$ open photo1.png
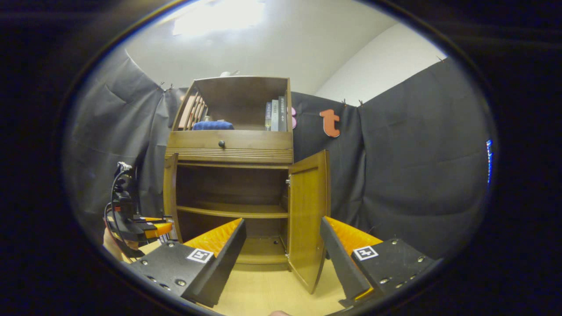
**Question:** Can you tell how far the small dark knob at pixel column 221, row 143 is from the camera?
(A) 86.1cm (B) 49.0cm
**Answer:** (B) 49.0cm

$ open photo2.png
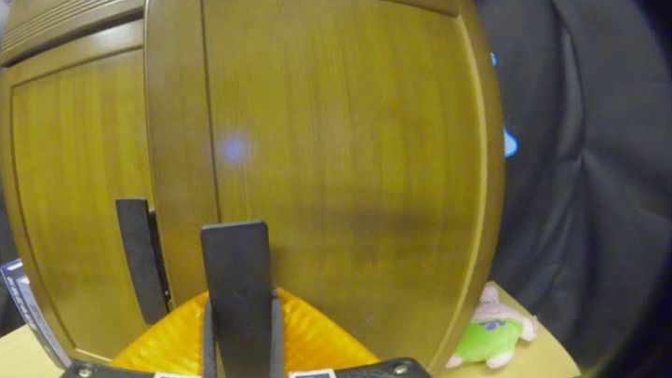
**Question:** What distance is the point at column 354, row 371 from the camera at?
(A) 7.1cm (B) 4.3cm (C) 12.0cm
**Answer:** (A) 7.1cm

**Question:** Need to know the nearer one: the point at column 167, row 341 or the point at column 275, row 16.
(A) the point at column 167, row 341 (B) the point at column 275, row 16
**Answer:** (A) the point at column 167, row 341

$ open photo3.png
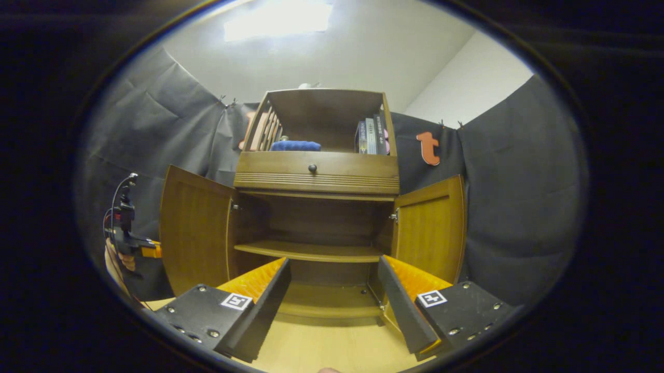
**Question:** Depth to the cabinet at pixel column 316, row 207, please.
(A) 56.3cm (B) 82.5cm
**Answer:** (B) 82.5cm

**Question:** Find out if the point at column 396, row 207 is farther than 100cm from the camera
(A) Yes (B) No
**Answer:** (B) No

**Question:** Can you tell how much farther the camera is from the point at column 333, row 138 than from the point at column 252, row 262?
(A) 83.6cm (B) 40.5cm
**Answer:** (B) 40.5cm

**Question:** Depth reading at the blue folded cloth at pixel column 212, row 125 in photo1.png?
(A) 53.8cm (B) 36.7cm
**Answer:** (A) 53.8cm

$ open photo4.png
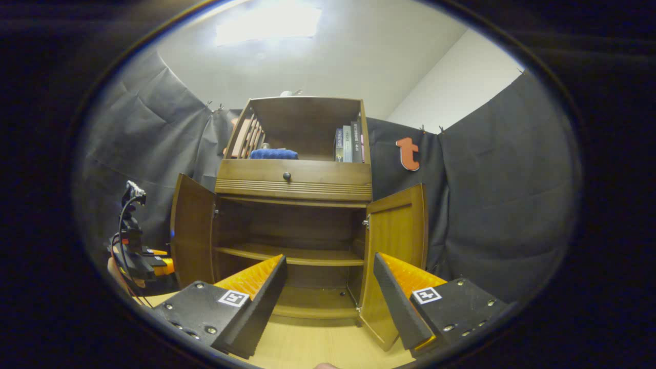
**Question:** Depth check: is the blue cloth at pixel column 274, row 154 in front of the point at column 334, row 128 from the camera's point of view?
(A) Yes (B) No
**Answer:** (A) Yes

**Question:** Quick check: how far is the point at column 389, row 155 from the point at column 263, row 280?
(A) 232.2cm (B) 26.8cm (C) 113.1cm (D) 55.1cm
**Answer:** (C) 113.1cm

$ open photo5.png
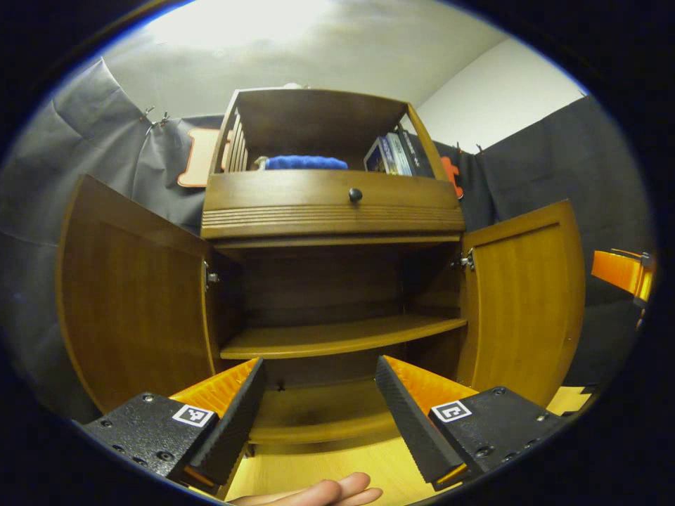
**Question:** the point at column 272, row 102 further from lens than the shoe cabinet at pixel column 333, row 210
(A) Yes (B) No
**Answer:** (A) Yes

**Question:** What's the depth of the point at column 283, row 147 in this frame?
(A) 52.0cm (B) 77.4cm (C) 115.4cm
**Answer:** (B) 77.4cm

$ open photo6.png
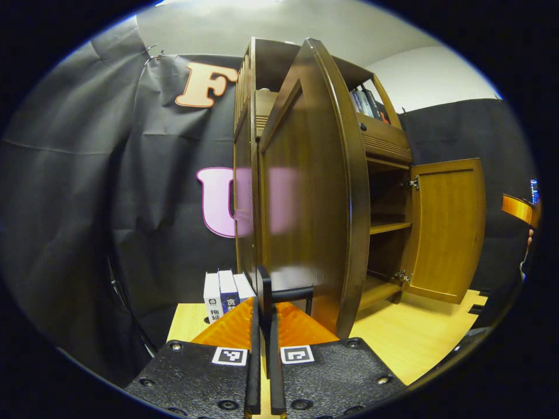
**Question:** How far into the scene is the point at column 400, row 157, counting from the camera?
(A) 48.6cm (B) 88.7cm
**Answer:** (A) 48.6cm

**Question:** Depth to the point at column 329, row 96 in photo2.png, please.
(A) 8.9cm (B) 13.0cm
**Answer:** (B) 13.0cm

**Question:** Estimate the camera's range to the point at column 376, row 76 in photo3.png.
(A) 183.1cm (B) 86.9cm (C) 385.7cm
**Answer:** (A) 183.1cm

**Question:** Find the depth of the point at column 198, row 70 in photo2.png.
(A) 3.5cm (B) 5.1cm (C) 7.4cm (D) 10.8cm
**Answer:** (D) 10.8cm

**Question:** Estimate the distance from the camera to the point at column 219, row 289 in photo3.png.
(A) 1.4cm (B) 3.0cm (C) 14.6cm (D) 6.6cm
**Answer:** (D) 6.6cm

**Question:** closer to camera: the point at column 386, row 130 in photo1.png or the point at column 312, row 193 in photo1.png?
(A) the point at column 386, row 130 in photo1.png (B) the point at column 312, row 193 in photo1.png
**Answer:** (B) the point at column 312, row 193 in photo1.png

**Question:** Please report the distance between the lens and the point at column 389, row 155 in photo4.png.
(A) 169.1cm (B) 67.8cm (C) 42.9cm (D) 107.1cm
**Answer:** (D) 107.1cm

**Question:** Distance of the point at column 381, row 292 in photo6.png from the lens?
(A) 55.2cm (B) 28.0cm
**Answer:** (A) 55.2cm

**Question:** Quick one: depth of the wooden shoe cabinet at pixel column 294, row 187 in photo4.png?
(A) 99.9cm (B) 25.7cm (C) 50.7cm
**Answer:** (C) 50.7cm

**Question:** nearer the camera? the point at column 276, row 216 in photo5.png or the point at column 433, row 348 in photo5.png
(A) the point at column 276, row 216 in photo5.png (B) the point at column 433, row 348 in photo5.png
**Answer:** (A) the point at column 276, row 216 in photo5.png

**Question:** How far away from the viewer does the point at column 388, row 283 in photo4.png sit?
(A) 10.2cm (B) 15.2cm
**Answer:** (A) 10.2cm

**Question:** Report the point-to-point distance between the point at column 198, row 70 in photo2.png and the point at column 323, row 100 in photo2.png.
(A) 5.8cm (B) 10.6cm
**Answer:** (A) 5.8cm

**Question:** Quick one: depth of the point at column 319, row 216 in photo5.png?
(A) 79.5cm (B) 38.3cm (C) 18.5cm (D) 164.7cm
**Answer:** (B) 38.3cm

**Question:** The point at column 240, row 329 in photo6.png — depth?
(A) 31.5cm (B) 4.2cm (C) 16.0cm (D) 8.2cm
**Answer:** (D) 8.2cm

